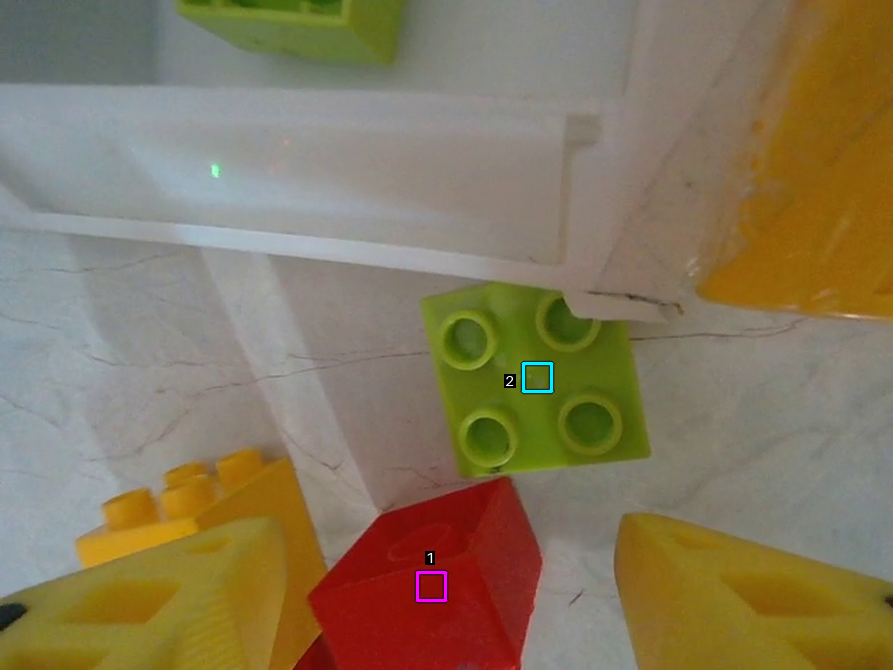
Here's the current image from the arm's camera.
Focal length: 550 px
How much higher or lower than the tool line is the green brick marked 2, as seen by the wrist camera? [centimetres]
Offset is 2.9 cm up.

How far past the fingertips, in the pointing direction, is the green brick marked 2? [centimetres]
0.6 cm more.

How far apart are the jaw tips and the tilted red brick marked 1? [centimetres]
0.9 cm in a straight line.

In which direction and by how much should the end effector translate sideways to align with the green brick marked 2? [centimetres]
Something like 1.4 cm to the right.

